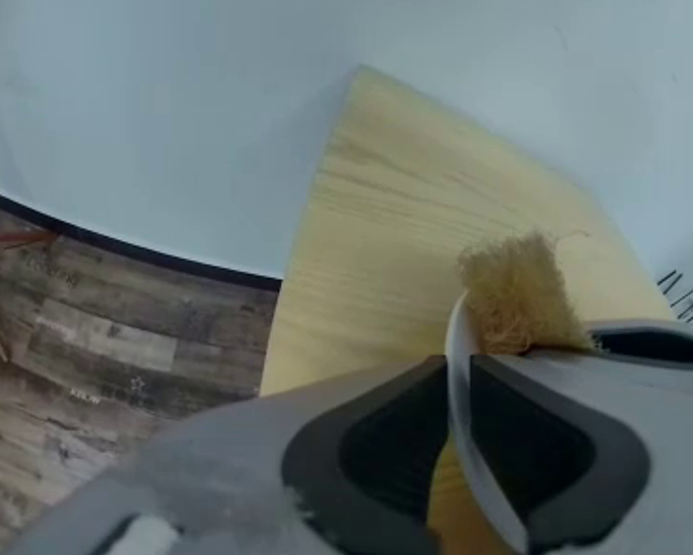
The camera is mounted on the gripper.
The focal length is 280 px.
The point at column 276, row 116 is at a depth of 41.5 centimetres.
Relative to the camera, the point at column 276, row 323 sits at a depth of 14.7 centimetres.
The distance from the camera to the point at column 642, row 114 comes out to 28.5 centimetres.
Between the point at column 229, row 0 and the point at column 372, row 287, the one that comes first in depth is the point at column 372, row 287.
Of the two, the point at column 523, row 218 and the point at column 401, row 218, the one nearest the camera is the point at column 401, row 218.
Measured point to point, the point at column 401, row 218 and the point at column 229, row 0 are 37.8 centimetres apart.
